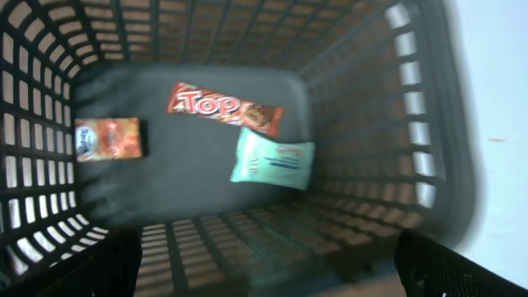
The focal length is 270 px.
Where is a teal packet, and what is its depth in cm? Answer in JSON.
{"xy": [274, 163], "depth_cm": 42.7}
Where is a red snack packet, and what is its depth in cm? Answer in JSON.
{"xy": [193, 100], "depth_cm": 39.6}
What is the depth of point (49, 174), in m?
0.28
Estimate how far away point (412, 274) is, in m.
0.09
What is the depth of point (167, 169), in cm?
38.8
